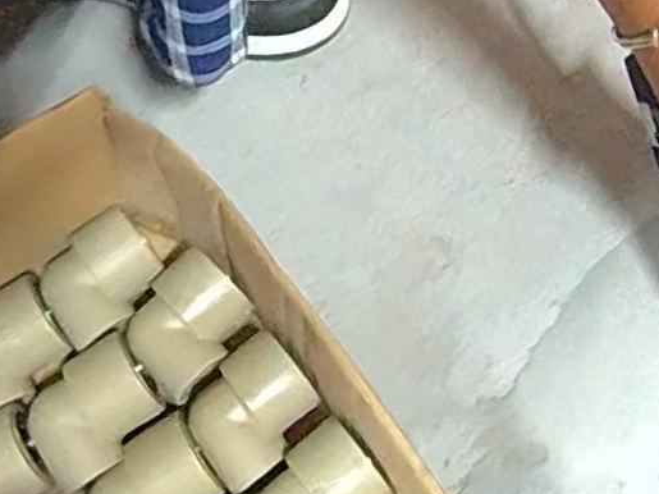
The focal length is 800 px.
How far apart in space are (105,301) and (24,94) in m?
0.178

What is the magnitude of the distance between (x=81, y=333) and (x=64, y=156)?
8.7 centimetres

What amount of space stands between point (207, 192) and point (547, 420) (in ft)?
0.664

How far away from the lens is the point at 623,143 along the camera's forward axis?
45.8 cm

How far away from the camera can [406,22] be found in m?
0.498

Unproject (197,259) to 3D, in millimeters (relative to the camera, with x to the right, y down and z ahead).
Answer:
(-63, 5, 390)

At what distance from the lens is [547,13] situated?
49.4 cm

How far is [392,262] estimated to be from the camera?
17.19 inches

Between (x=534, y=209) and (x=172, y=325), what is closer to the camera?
(x=172, y=325)

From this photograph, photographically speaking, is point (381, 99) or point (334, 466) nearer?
point (334, 466)

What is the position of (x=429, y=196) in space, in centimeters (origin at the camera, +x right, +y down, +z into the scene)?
(5.7, -2.9, 44.9)

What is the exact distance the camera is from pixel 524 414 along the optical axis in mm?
404

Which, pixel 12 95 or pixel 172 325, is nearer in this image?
pixel 172 325

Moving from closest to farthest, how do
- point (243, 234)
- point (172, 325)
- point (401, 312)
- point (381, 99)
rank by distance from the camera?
1. point (243, 234)
2. point (172, 325)
3. point (401, 312)
4. point (381, 99)

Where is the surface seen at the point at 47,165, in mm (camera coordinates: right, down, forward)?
(-130, -38, 372)

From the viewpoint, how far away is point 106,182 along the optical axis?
0.394m

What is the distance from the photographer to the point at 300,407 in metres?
0.380

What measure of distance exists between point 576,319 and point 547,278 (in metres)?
0.026

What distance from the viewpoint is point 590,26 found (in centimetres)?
48.7

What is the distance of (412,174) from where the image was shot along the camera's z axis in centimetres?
45.4

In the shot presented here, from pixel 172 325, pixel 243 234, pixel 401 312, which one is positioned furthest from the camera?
pixel 401 312

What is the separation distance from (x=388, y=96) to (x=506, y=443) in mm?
210

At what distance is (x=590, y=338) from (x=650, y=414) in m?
0.046
